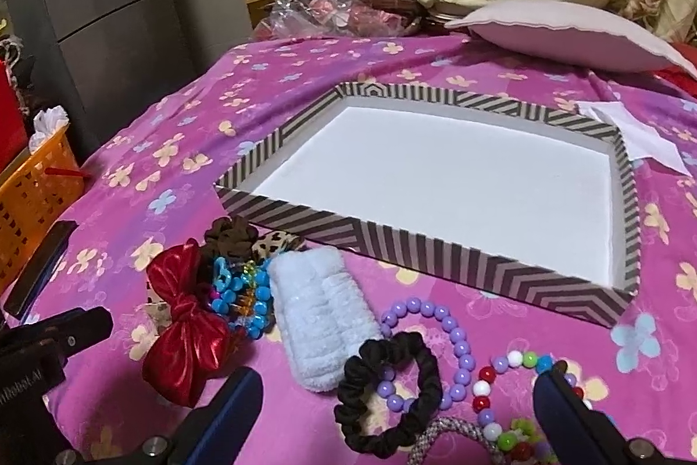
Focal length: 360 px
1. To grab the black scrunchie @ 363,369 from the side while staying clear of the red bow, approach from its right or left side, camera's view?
Right.
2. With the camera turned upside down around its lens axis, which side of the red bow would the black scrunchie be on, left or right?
Left.
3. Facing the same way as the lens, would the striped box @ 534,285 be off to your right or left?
Right.
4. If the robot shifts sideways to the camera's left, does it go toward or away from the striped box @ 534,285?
Away from.
